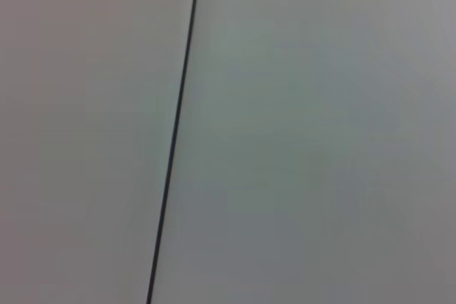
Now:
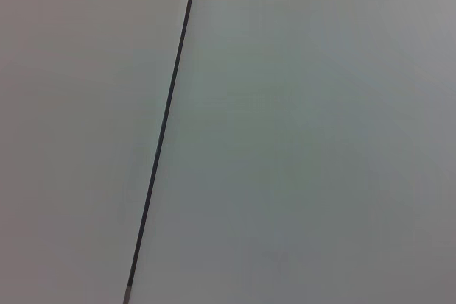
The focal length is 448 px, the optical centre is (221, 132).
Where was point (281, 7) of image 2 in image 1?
[292, 8]
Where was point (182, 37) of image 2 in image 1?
[187, 48]
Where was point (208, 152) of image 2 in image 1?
[222, 168]
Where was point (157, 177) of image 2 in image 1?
[169, 199]
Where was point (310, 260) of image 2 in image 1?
[344, 283]
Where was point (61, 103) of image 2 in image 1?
[59, 126]
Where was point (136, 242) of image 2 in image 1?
[150, 273]
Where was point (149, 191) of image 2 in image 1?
[161, 216]
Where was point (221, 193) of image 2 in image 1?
[240, 214]
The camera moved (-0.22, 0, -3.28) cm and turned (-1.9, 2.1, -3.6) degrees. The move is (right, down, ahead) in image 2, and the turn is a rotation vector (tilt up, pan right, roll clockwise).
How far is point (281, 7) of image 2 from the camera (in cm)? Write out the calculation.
In image 1: (292, 8)
Lens distortion: small
Without the rotation = (292, 8) rotated by (1.9, -2.1, 3.6) degrees = (284, -3)
Parallax in y = -3 − 7 = -10 px
Pixels from centre = -3 − 132 = -135 px
Depth = (focal length × move down − pixels from centre × move ahead) ÷ parallax = (448 × 0 − (-135) × (-3.28)) ÷ (-10) = (0 − 442.8) ÷ (-10) = -442.8 ÷ (-10) = 44.3 cm
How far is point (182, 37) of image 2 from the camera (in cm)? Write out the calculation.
In image 1: (187, 48)
Lens distortion: small
Without the rotation = (187, 48) rotated by (1.9, -2.1, 3.6) degrees = (176, 30)
Parallax in y = 30 − 37 = -7 px, too small to triangulate
Depth ≈ 42.7 cm
